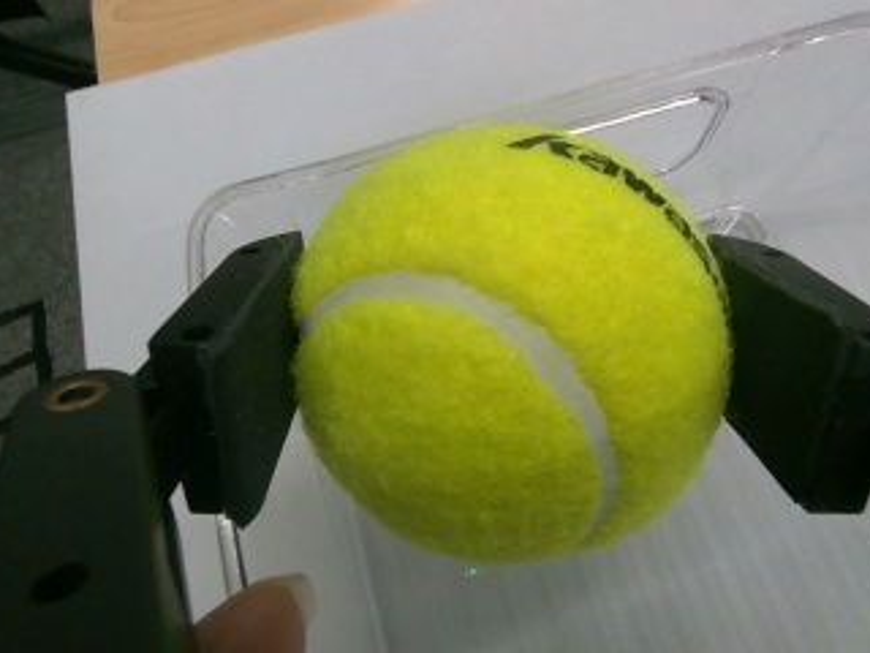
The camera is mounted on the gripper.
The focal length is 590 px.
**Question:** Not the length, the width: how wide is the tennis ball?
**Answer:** 65 mm

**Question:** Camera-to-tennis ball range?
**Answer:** 77 mm

